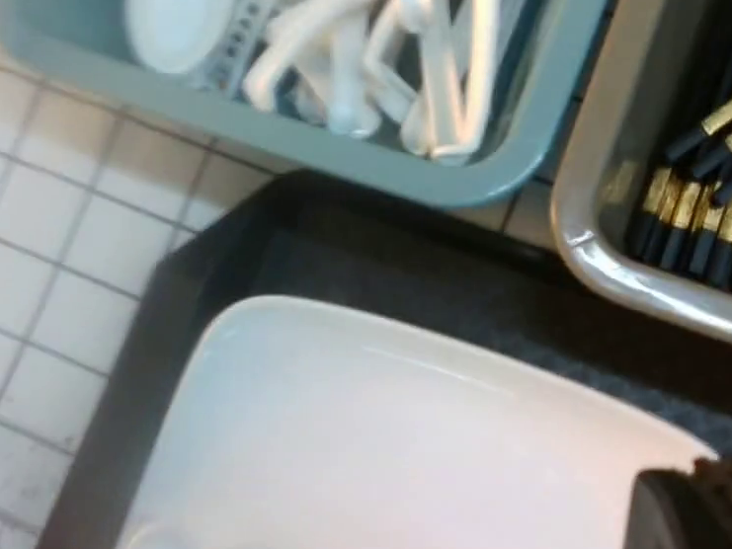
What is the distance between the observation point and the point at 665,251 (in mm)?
346

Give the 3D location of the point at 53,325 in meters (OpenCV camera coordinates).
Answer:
(-0.145, 0.024, 0.418)

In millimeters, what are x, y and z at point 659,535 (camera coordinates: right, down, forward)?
(31, 27, 93)

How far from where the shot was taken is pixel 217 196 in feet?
1.357

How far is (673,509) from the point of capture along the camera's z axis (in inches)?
3.82

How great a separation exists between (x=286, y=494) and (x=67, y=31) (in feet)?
0.678

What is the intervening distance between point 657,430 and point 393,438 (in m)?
0.105

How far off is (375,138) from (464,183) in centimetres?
6.2

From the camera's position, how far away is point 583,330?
1.229ft

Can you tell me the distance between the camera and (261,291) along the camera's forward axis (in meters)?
0.402

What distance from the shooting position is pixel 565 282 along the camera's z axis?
0.373 meters

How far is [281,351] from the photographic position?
379 mm

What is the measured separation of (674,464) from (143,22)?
0.884 ft

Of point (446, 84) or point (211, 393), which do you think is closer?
point (446, 84)

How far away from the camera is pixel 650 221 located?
1.142 ft

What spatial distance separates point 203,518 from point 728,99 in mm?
275

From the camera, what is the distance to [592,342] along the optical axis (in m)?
0.374

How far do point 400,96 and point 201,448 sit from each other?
0.171 metres

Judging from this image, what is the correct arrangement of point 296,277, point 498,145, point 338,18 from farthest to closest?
point 296,277, point 338,18, point 498,145

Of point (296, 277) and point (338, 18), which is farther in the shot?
point (296, 277)

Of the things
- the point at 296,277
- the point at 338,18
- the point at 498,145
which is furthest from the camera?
the point at 296,277

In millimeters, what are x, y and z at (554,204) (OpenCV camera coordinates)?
(62, -23, 294)
